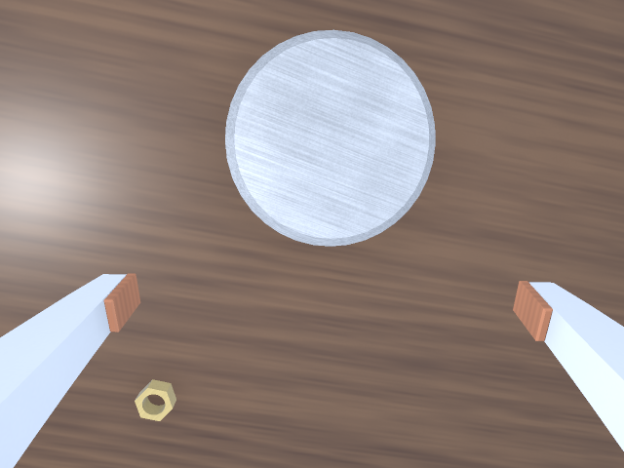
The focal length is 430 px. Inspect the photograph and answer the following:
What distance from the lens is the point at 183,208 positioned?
0.20 meters

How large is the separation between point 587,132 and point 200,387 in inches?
9.09

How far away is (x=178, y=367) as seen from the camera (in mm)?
216

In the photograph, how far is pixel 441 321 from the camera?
0.729ft

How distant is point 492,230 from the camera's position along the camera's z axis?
0.22 metres

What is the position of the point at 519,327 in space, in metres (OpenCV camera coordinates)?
(0.109, 0.049, 0.226)

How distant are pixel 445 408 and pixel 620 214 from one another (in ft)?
0.44

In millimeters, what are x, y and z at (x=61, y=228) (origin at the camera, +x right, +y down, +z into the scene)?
(-117, -2, 201)

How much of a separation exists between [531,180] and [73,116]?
0.22m

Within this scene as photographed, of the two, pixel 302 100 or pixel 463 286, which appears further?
pixel 463 286

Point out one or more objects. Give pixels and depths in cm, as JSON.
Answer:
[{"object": "can", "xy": [330, 137], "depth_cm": 16.8}, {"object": "nut", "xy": [151, 409], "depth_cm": 21.4}]

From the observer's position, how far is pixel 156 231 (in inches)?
8.04

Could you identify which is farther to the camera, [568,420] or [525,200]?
[568,420]

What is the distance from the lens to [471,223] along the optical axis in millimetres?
215

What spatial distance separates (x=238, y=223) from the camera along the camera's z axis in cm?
20.6

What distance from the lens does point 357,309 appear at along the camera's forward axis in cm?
21.8

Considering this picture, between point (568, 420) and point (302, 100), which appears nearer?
point (302, 100)

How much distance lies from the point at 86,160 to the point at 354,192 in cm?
12.4
